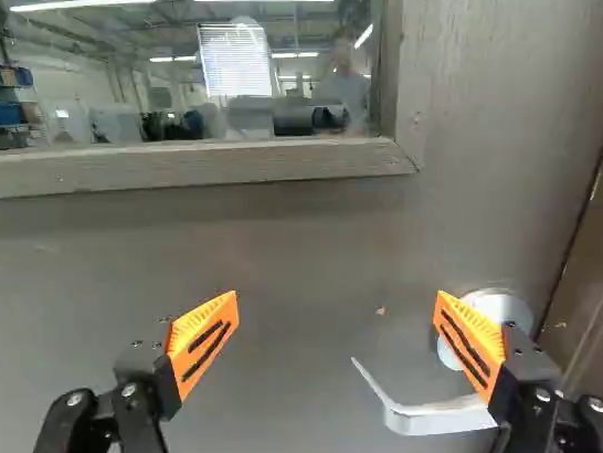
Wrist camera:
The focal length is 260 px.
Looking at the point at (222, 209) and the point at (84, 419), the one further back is the point at (222, 209).
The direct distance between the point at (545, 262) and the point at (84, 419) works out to 35.7cm.
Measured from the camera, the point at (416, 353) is 28.3cm away.
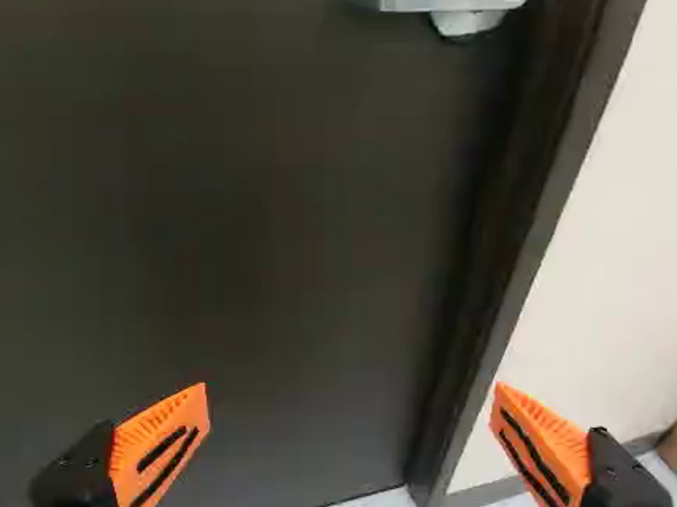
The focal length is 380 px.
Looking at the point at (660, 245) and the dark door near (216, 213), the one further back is the point at (660, 245).
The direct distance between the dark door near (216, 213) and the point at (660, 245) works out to 64.6cm.
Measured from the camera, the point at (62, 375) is 50.1cm away.
